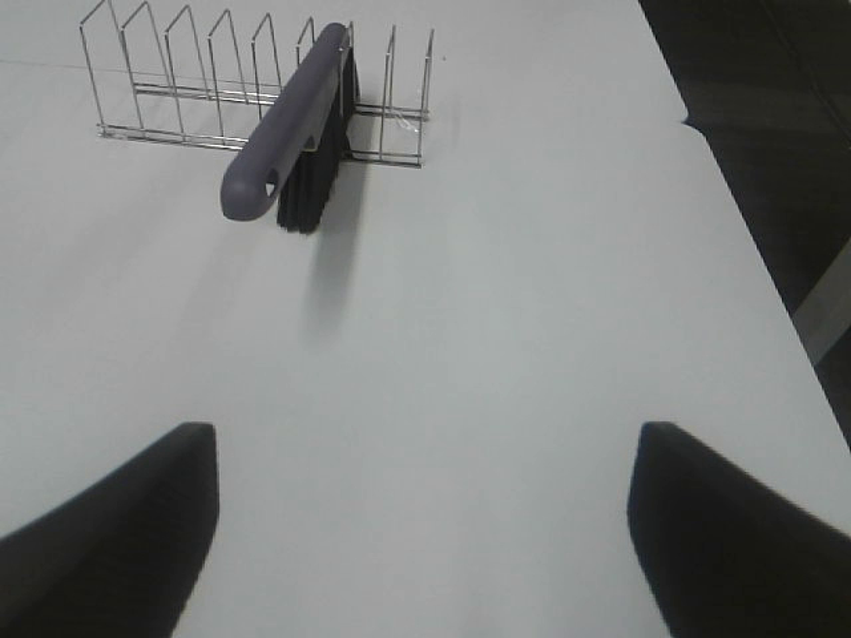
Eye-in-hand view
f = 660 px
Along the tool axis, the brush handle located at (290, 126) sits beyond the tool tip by 35 centimeters.
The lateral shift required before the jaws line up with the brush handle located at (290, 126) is 8 centimeters to the left.
